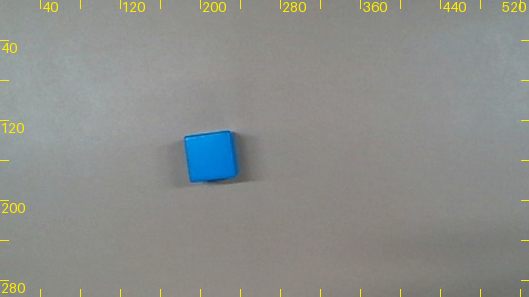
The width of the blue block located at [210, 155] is 56 mm.
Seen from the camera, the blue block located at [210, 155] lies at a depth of 514 mm.
